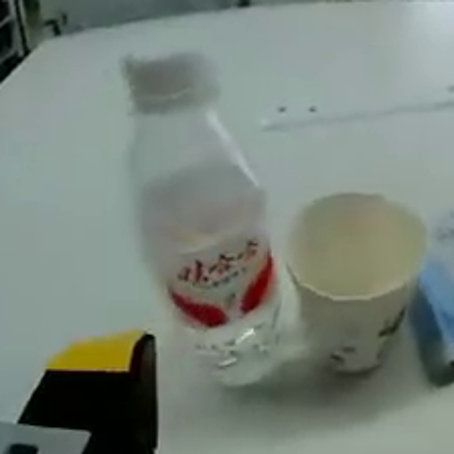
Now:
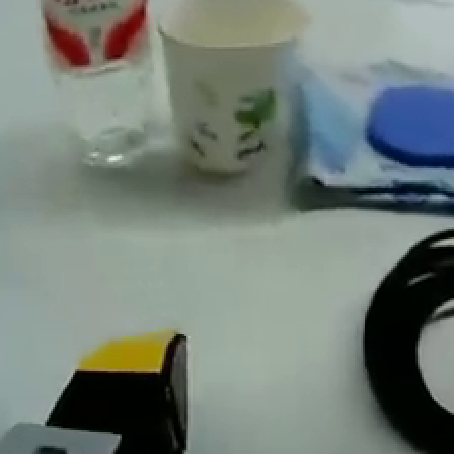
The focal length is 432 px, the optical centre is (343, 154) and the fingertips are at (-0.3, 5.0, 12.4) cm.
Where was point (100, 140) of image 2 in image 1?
[227, 351]
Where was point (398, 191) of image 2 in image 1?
out of view
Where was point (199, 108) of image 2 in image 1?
[342, 337]
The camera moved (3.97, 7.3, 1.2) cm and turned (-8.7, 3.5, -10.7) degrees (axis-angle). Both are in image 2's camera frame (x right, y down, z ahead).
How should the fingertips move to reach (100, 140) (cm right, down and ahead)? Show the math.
In image 1: (227, 351)
Lens distortion: too large to triangulate
Depth by eye ≈ 19.1 cm
Right of the camera ≈ -12.2 cm
Down from the camera ≈ -0.7 cm
Offset = (right, down, depth) − fingertips = (-12.2, -0.7, 19.1) − (-0.3, 5.0, 12.4) = (-11.9, -5.7, 6.7) cm
Between the fingers? no
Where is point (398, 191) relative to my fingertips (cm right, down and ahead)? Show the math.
In image 1: out of view, so can't triangulate
Depth by eye ≈ 22.8 cm
Right of the camera = (x − centre x) × depth / focal length = (398 − 343) × 22.8 / 432 = 2.9 cm
Down from the camera = (y − centre y) × depth / focal length = (191 − 154) × 22.8 / 432 = 2.0 cm
Offset = (right, down, depth) − fingertips = (2.9, 2.0, 22.8) − (-0.3, 5.0, 12.4) = (3.2, -3.0, 10.4) cm
Between the fingers? no
